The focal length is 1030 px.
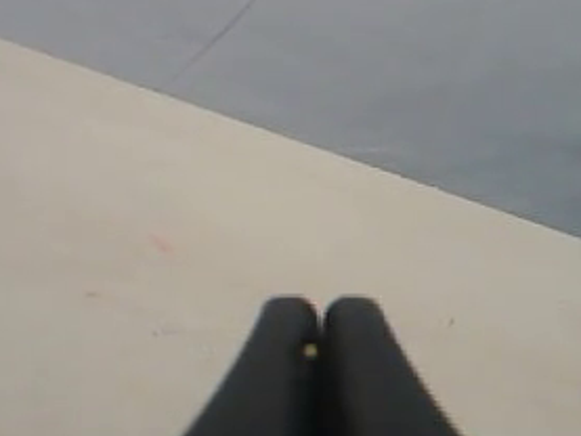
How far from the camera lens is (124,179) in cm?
58.8

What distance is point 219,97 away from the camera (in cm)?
81.0

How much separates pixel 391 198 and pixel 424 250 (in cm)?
5.7

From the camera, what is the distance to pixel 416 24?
0.79 m

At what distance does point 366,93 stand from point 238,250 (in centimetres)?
28.4

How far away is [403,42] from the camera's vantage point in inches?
31.23

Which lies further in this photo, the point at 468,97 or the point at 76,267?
the point at 468,97

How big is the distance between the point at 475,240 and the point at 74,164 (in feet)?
0.85

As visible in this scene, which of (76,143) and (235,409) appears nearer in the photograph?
(235,409)

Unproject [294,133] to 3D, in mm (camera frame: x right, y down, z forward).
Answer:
(3, -68, 824)

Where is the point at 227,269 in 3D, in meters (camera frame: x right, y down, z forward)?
(-0.033, 0.026, 0.548)

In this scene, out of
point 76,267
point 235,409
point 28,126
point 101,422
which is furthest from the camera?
point 28,126

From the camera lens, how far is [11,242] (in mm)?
503

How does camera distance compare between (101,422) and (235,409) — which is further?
(101,422)

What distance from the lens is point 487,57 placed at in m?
0.80

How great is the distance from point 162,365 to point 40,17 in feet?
1.33

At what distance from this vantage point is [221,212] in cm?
59.1

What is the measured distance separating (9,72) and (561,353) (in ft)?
1.22

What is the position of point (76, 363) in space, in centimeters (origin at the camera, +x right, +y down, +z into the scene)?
(-9.0, 6.0, 44.9)

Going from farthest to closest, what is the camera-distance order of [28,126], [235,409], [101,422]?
[28,126] → [101,422] → [235,409]

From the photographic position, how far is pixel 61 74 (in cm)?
67.1

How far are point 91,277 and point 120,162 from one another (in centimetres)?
11.8

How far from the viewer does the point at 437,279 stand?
61.1 cm
